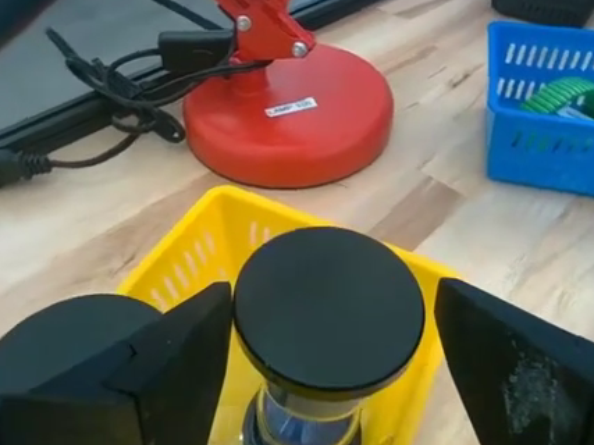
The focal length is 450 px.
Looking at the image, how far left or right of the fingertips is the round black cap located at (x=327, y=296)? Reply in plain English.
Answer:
About 0.004 m to the left, I think.
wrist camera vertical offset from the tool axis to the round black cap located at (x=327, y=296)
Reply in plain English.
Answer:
It's 0.009 m up.
